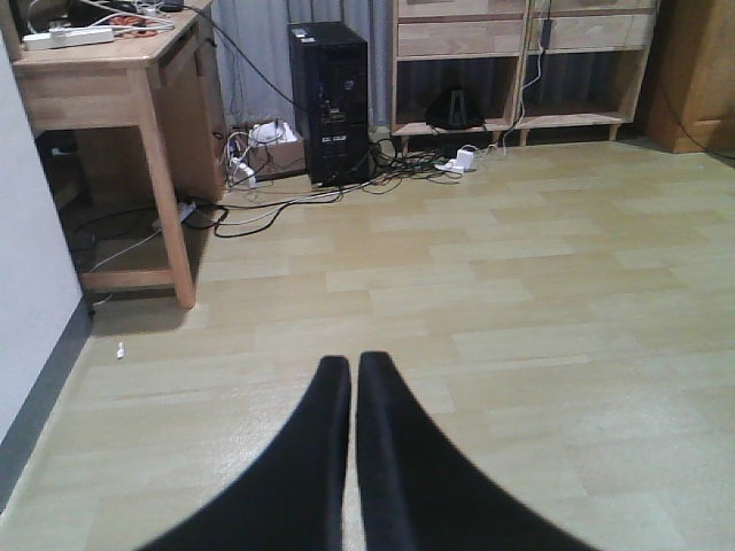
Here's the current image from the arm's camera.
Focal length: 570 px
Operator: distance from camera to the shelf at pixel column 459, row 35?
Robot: Roughly 244 centimeters.
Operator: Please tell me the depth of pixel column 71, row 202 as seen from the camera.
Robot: Roughly 229 centimeters.
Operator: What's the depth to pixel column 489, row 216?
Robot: Roughly 211 centimeters.
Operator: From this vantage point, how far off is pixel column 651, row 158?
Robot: Roughly 255 centimeters.
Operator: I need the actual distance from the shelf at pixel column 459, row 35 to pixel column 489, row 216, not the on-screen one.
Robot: Roughly 87 centimeters.
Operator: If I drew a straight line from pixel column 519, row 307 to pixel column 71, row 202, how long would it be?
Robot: Roughly 177 centimeters.
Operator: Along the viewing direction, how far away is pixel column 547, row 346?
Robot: Roughly 147 centimeters.
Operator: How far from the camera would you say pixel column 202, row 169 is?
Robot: Roughly 222 centimeters.
